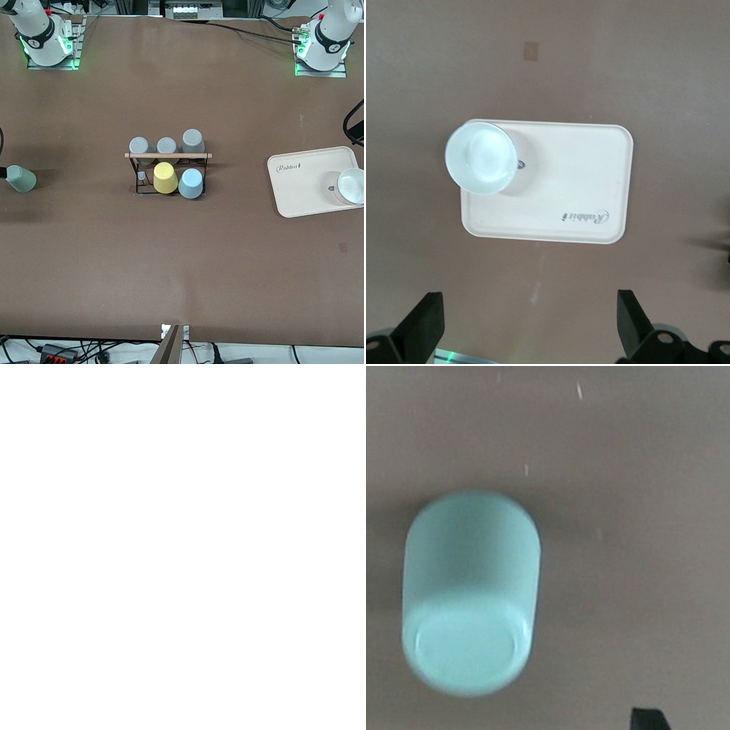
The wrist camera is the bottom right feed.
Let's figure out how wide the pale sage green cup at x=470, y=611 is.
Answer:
6.2 centimeters
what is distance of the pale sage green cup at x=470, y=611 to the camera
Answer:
24.9 centimeters
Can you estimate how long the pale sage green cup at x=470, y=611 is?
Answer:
10.6 centimeters
